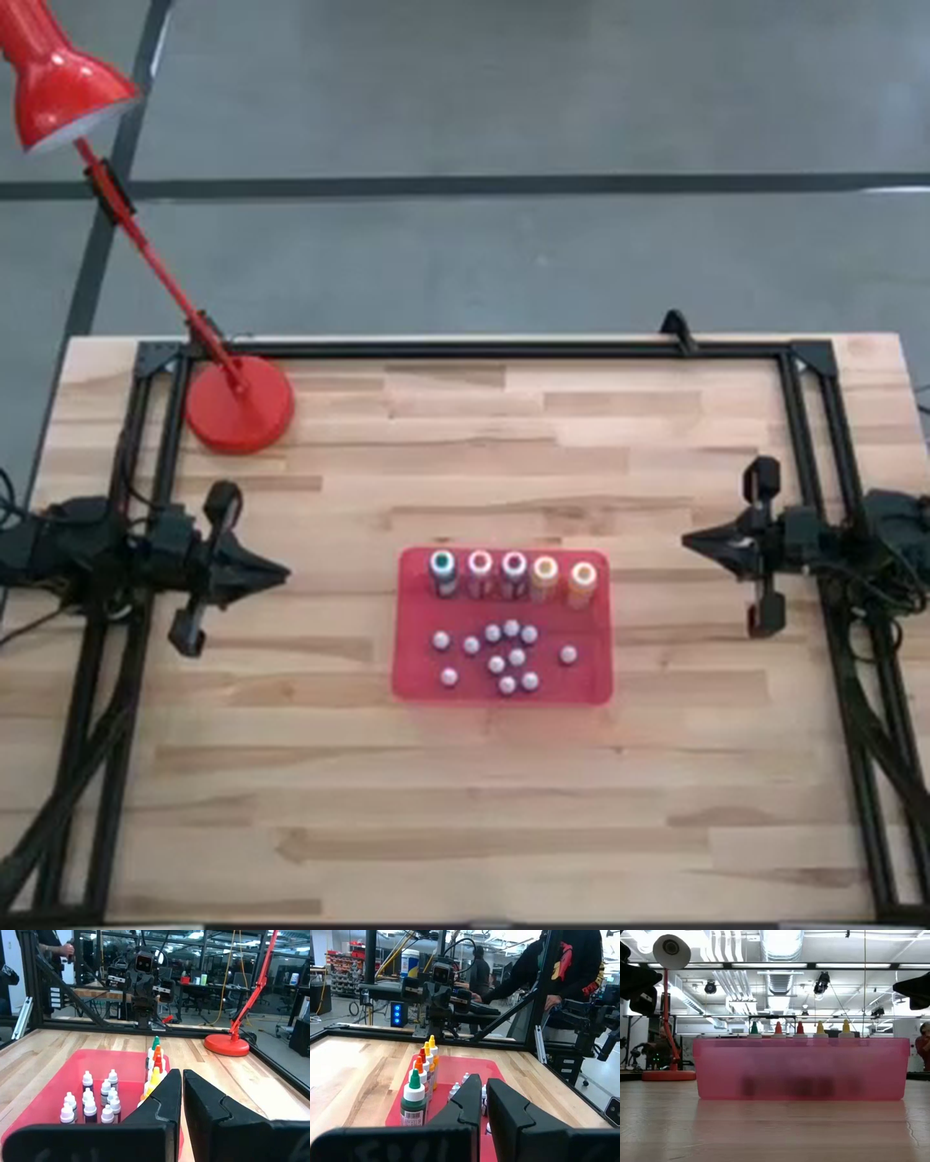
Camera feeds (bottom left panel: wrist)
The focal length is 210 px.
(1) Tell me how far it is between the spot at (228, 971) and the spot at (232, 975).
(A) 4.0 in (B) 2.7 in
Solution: A
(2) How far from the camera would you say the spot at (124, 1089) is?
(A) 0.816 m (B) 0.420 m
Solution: B
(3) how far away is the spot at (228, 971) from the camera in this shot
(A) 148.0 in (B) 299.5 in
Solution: A
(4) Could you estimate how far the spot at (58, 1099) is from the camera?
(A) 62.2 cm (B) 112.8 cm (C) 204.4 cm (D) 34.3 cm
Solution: D
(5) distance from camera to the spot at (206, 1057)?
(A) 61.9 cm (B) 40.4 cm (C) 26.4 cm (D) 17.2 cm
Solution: A
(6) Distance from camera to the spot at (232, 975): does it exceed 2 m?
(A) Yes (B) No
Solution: A
